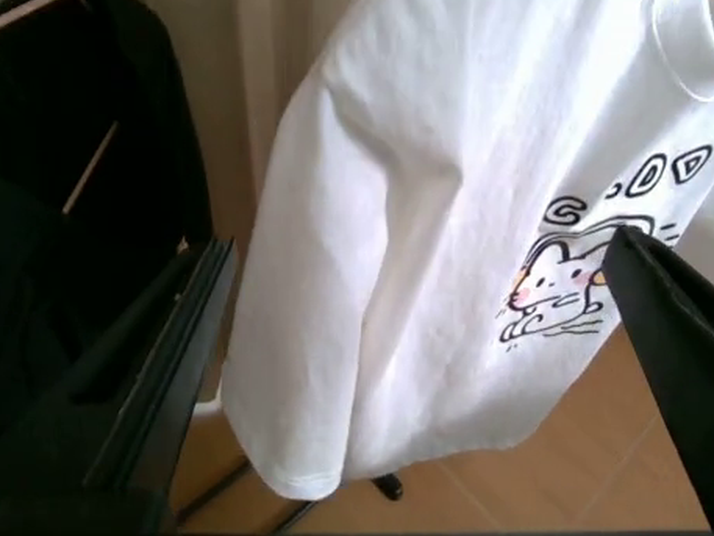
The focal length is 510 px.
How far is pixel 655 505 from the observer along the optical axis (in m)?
1.191

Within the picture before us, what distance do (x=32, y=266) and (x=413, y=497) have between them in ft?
3.536

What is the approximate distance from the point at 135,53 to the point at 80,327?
0.675 feet

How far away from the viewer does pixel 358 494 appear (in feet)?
3.810

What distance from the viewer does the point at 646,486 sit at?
1.221m

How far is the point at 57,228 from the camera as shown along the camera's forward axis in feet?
0.992

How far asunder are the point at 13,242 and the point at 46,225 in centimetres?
2.2

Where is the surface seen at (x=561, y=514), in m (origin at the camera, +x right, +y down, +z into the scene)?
(0.484, 0.584, 1.168)

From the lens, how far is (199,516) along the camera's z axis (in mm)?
1112

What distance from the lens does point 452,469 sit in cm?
121.7

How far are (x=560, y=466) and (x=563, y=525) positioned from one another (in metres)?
0.160

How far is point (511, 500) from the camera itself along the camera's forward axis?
1.183 m

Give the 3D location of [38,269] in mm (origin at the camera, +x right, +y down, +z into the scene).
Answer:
(-179, 1, 292)

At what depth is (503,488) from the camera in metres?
1.201

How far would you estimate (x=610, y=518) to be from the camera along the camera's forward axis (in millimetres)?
1163

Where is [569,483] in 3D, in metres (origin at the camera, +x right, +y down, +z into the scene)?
(0.524, 0.532, 1.219)
